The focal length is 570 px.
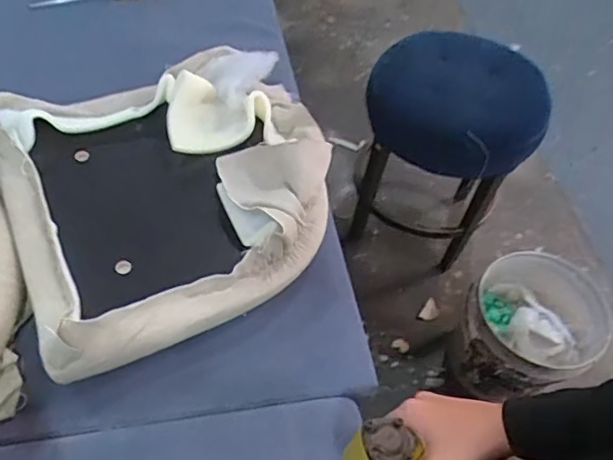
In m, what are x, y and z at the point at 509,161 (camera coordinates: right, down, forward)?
(0.462, -0.156, 1.318)

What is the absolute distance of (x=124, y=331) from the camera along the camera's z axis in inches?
27.02

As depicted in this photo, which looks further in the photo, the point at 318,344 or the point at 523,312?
the point at 523,312

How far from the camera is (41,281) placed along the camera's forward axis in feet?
2.431

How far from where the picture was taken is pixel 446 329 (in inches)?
65.41

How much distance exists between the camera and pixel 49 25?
4.416ft

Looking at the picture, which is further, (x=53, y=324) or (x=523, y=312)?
(x=523, y=312)

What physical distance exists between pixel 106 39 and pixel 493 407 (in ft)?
4.111

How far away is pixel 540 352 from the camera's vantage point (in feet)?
4.338

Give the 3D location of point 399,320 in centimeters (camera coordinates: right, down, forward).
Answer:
(26.8, 26.3, 165.3)

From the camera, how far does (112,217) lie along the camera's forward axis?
81.3 centimetres

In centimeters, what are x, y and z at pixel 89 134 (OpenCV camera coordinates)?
(-36.0, -15.8, 92.1)

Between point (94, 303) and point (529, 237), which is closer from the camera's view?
point (94, 303)

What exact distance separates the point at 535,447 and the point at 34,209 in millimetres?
700

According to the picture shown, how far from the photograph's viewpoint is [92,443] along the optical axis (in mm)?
698

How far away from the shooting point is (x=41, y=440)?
2.270 feet

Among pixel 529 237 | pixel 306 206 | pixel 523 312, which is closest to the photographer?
pixel 306 206

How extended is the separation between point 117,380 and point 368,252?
1.162 m

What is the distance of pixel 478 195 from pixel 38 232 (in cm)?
106.5

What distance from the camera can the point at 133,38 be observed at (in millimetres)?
1383

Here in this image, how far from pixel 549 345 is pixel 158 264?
3.186 ft

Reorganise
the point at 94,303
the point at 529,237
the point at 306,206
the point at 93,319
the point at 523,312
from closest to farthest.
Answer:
the point at 93,319
the point at 94,303
the point at 306,206
the point at 523,312
the point at 529,237

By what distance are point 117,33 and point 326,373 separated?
1.035 meters
